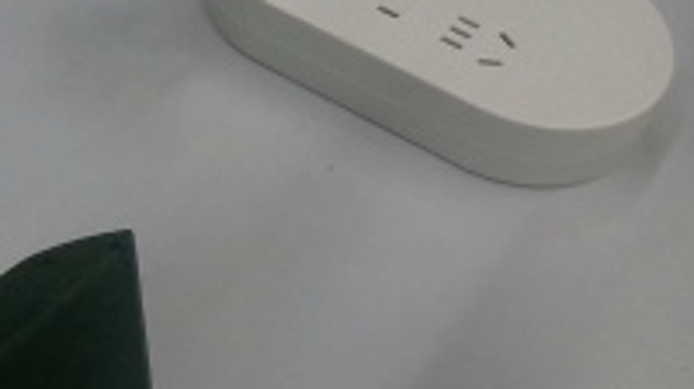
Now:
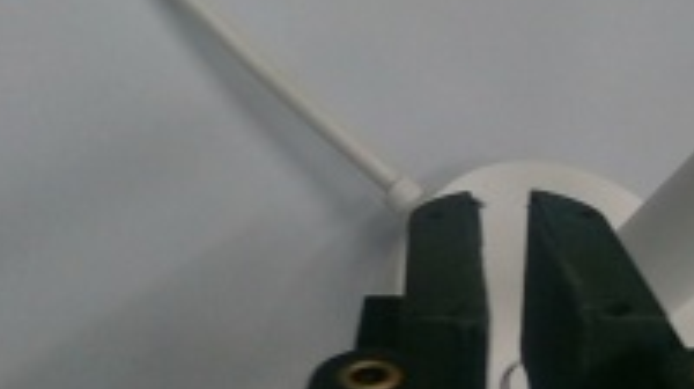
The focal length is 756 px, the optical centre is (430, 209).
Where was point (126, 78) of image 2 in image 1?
out of view
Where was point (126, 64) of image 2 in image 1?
out of view
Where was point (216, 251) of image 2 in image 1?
out of view
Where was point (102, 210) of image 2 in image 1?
out of view
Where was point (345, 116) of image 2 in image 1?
out of view
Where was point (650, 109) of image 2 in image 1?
out of view
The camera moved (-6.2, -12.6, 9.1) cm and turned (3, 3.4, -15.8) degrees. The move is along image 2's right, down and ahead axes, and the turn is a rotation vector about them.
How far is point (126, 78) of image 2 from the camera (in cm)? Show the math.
Same point in image 1: out of view, so can't triangulate
Depth ~ 22.2 cm
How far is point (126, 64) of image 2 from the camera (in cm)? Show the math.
Same point in image 1: out of view, so can't triangulate
Depth ~ 22.5 cm
